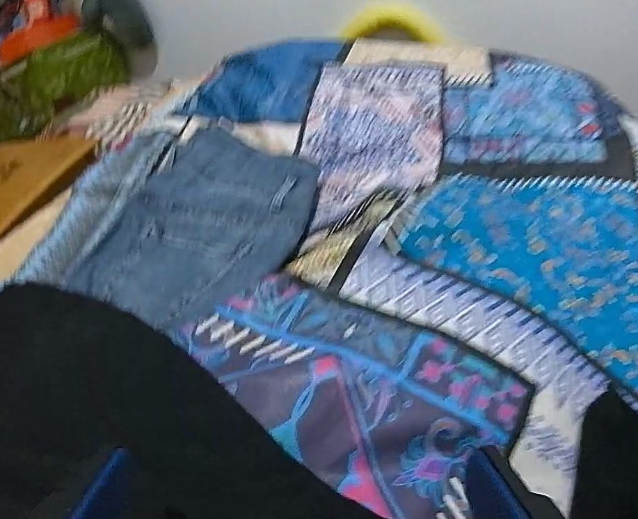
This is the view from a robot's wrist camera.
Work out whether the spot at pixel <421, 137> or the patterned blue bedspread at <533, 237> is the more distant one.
The spot at pixel <421, 137>
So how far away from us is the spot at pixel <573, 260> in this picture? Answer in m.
~0.281 metres
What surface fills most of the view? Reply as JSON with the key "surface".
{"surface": "bed with a patchwork cover"}
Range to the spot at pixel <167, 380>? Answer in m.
~0.194 metres
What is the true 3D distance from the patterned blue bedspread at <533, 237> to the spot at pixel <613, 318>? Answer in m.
~0.085 metres
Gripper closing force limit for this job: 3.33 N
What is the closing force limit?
3.33 N
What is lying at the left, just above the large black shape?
It is a piece of blue denim clothing, which looks like a pair of jeans or shorts.
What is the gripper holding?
Nothing that can be seen
